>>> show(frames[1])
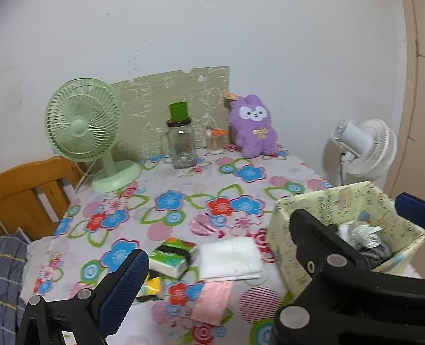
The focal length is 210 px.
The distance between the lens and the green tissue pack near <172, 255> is 275mm.
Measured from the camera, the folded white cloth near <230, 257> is 272mm away.
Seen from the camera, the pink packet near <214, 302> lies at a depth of 229mm.
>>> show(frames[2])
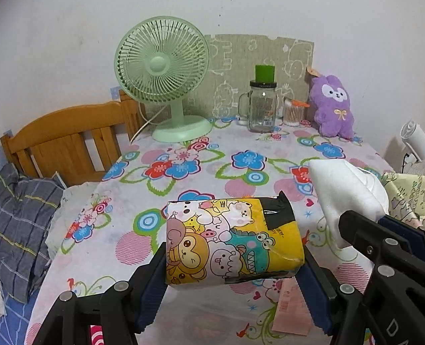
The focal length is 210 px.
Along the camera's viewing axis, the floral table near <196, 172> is 399mm out.
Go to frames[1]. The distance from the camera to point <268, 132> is 607mm.
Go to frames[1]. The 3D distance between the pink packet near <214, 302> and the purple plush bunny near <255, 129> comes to 496mm.
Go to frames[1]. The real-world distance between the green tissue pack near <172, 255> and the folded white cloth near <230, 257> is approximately 84mm.
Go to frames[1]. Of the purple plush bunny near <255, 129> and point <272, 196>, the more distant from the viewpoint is the purple plush bunny near <255, 129>.
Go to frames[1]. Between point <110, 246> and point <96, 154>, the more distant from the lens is point <96, 154>.
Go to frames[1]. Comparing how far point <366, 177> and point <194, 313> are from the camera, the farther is point <366, 177>.
